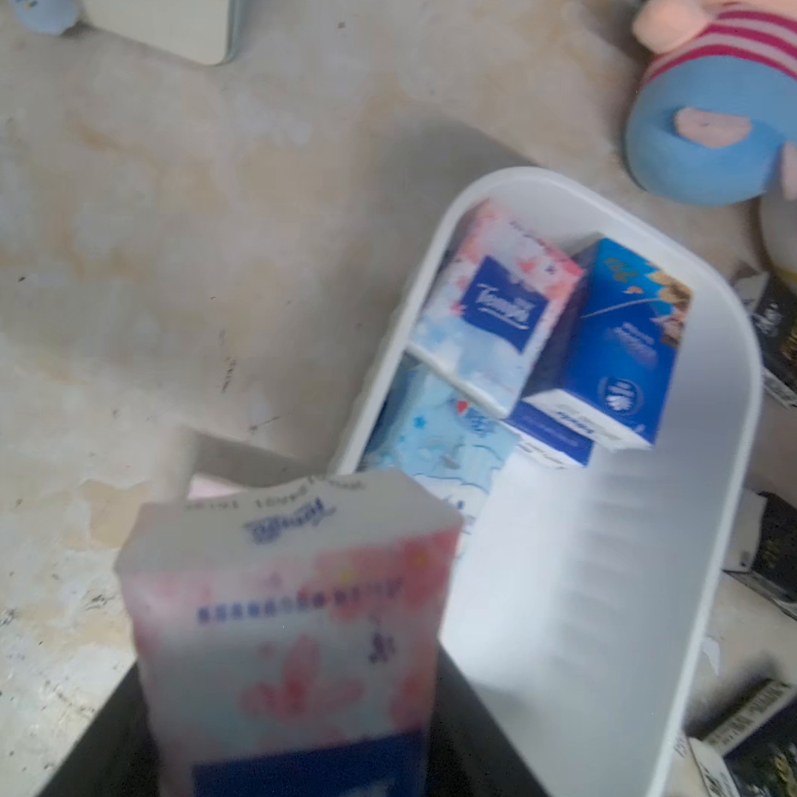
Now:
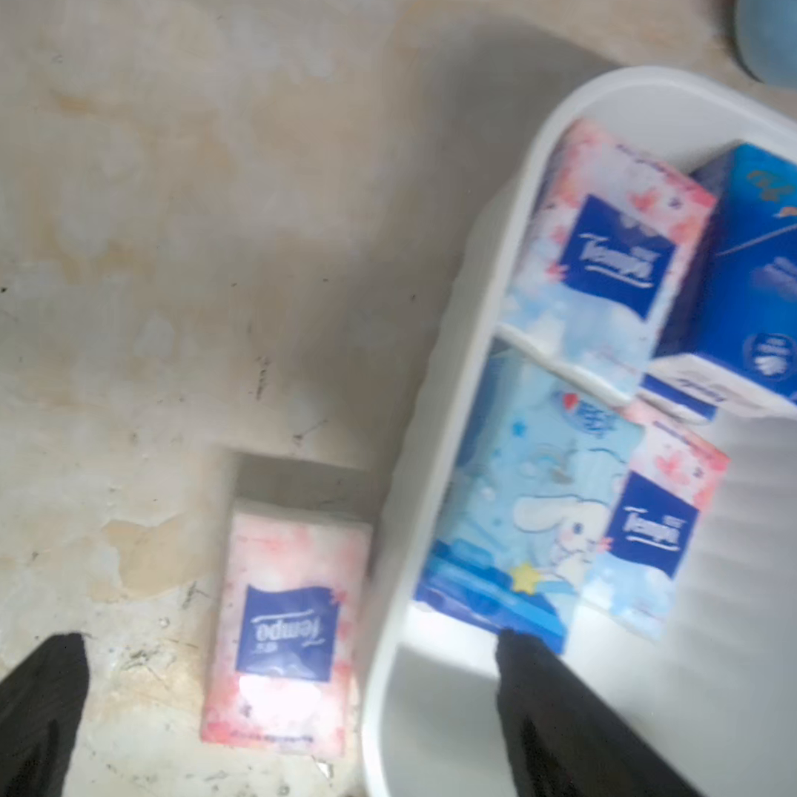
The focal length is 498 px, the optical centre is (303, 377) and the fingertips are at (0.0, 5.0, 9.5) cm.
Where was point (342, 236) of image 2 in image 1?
[305, 270]
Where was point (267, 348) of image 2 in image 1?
[235, 352]
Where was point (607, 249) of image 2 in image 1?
[496, 297]
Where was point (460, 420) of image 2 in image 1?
[373, 409]
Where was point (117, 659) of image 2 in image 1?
[79, 600]
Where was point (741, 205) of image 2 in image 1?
[601, 282]
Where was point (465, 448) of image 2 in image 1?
[377, 432]
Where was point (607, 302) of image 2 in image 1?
[494, 337]
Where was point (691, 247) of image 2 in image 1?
[560, 304]
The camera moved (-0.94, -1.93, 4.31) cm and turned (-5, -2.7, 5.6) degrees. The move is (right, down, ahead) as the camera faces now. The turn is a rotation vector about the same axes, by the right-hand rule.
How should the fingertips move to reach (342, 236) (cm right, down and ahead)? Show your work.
Same point in image 1: (305, 270)
Lens distortion: small
Corrected for the turn = (305, 270) rotated by (5, 2.7, -5.6) degrees = (316, 223)
Disparity in x = 316 - 342 = -26 px
Pixels from centre = 316 - 303 = 13 px
Depth = (focal length × move right - pixels from centre × move ahead) / disparity = (498 × (-0.94) - 13 × 4.31) / (-26) = (-468.12 - 56.03) / (-26) = -524.15 / (-26) = 20.2 cm
Right of the camera ≈ 1.6 cm
Down from the camera ≈ -5.3 cm
Offset = (right, down, depth) - fingertips = (1.6, -5.3, 20.2) - (0.0, 5.0, 9.5) = (1.6, -10.3, 10.7) cm
Between the fingers? no
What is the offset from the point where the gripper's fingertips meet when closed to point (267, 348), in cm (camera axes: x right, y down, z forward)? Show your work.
Same point in image 1: (235, 352)
Lens distortion: small
Corrected for the turn = (235, 352) rotated by (5, 2.7, -5.6) degrees = (254, 314)
Disparity in y = 314 - 348 = -34 px
Pixels from centre = 314 - 377 = -63 px
Depth = (focal length × move down - pixels from centre × move ahead) / disparity = (498 × (-1.93) - (-63) × 4.31) / (-34) = (-961.14 - (-271.53)) / (-34) = -689.61 / (-34) = 20.3 cm
Right of the camera = (x - centre x) × depth / focal length = (267 - 303) × 20.3 / 498 = -1.5 cm
Down from the camera = (y - centre y) × depth / focal length = (348 - 377) × 20.3 / 498 = -1.2 cm
Offset = (right, down, depth) - fingertips = (-1.5, -1.2, 20.3) - (0.0, 5.0, 9.5) = (-1.5, -6.2, 10.8) cm
Between the fingers? no
